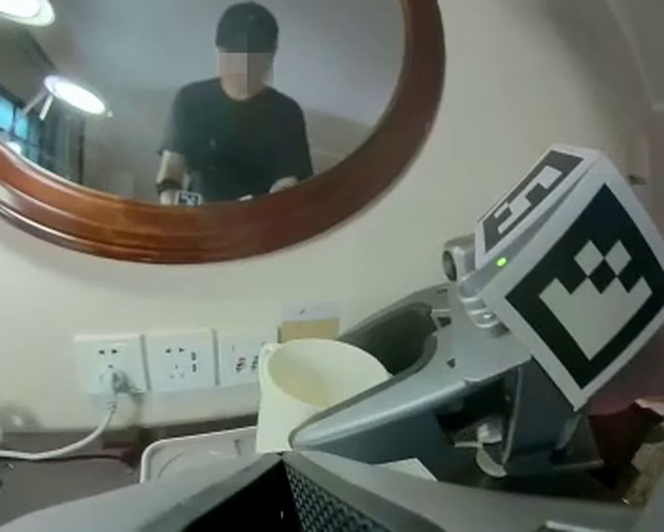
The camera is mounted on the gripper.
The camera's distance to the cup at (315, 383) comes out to 18 cm.
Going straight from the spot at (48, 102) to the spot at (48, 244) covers 17 cm.
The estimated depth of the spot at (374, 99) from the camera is 41 cm.
